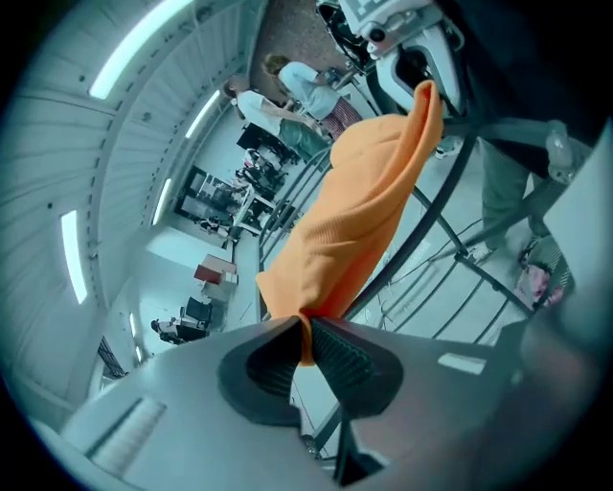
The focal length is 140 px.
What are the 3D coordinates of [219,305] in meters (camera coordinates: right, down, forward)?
(-2.306, 1.590, 3.387)

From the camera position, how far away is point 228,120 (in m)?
3.309

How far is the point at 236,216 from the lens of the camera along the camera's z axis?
79.28 inches

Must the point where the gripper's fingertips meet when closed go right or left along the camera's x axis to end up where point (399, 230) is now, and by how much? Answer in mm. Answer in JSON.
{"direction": "right", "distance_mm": 682}

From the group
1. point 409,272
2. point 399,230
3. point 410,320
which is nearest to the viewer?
point 410,320

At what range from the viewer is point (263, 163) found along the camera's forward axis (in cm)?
329.5

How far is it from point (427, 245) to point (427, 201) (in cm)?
72.0

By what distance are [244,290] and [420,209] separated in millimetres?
3071

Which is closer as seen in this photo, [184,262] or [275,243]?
[275,243]

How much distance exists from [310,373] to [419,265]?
118.5cm

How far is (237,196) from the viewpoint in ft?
9.137

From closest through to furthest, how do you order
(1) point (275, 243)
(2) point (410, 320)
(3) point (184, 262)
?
1. (1) point (275, 243)
2. (2) point (410, 320)
3. (3) point (184, 262)

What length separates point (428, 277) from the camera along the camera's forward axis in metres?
0.697

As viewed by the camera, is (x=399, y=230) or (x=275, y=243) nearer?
(x=275, y=243)

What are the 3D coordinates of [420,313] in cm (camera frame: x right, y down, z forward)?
(65.6, 38.4, 65.7)

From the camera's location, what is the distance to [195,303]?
2.718 metres

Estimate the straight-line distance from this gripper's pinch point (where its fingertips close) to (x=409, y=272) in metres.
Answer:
0.955

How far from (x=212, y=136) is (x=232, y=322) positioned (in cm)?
528.9

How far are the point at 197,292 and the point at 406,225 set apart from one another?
4.360m

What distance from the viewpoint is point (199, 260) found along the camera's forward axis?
326.7 centimetres

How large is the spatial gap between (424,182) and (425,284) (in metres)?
0.790

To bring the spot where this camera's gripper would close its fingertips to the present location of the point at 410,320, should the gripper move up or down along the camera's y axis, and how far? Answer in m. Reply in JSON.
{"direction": "down", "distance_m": 0.382}

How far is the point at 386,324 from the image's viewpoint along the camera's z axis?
0.771 m

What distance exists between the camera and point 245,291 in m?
2.720

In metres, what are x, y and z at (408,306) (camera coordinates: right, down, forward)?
(0.616, 0.361, 0.722)

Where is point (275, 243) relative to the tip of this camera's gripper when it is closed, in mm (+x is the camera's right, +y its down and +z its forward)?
(-101, -63, 325)
